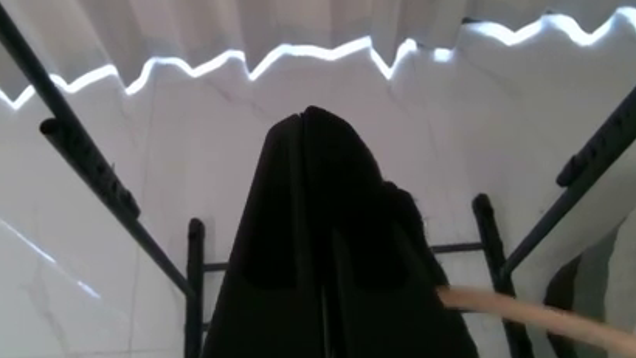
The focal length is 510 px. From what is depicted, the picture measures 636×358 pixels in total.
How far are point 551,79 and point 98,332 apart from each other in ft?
4.548

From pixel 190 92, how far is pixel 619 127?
1.107 metres

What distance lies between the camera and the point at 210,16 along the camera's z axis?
135.8 centimetres

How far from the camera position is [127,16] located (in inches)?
51.25

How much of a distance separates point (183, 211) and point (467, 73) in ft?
2.958

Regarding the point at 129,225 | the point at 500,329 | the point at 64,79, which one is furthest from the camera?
the point at 64,79

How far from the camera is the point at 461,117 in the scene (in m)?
1.447

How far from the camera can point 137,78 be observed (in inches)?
58.27

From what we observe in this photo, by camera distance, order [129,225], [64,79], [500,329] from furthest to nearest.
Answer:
[64,79] → [500,329] → [129,225]

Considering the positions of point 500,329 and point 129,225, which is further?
point 500,329

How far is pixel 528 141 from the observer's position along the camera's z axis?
55.63 inches

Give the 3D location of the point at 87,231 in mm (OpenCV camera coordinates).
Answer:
(-607, 140, 1273)

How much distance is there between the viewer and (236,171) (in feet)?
4.472

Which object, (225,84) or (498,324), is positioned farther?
(225,84)

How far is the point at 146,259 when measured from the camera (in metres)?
1.243

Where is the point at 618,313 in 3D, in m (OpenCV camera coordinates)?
(0.450, 0.203, 0.834)

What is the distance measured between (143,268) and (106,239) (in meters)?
0.134

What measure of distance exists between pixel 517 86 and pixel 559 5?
28.5 cm

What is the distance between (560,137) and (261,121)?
80.7 centimetres

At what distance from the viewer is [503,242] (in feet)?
4.200

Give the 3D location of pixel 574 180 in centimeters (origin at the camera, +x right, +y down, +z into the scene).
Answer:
(39.3, 0.1, 83.3)

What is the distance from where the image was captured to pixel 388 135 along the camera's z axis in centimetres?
141.9

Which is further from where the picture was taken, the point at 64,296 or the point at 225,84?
the point at 225,84
